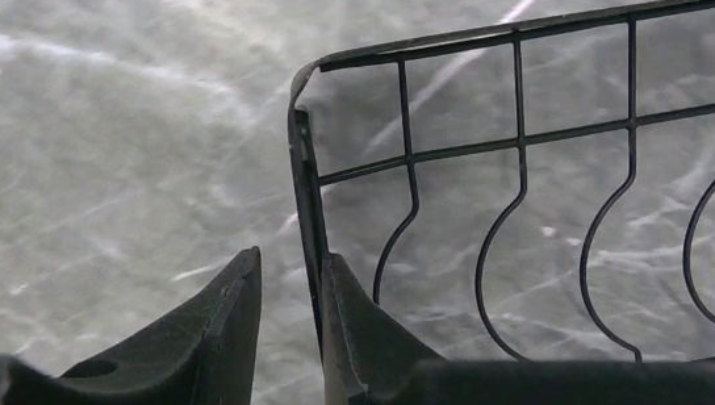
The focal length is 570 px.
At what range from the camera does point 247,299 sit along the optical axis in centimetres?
11.9

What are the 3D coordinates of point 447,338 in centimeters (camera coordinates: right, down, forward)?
(3.4, 5.2, 22.2)

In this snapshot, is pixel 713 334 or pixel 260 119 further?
pixel 713 334

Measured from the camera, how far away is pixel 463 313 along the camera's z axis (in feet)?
0.723

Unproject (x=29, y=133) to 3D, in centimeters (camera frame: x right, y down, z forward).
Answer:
(-11.2, -2.3, 18.4)

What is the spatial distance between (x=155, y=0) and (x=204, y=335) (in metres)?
0.135

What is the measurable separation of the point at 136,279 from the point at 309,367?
0.073 m

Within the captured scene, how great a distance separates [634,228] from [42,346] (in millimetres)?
224

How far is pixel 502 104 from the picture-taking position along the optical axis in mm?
204

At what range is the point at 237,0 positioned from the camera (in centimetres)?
18.4

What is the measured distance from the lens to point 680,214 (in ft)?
0.731

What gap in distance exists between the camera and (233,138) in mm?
194

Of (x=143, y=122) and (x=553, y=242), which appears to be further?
(x=553, y=242)

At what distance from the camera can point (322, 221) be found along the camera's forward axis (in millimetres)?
202

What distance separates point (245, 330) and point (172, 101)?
0.335 feet

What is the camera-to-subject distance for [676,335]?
23.4cm

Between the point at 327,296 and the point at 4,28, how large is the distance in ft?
0.483

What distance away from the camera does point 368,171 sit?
20.3cm

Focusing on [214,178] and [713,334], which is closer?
[214,178]

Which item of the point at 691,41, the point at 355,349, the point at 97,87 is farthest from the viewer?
the point at 691,41

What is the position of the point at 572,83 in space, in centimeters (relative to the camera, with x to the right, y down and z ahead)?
(7.5, -4.2, 20.6)

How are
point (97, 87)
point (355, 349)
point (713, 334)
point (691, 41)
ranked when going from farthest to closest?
point (713, 334), point (691, 41), point (97, 87), point (355, 349)

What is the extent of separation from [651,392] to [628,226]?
205 millimetres
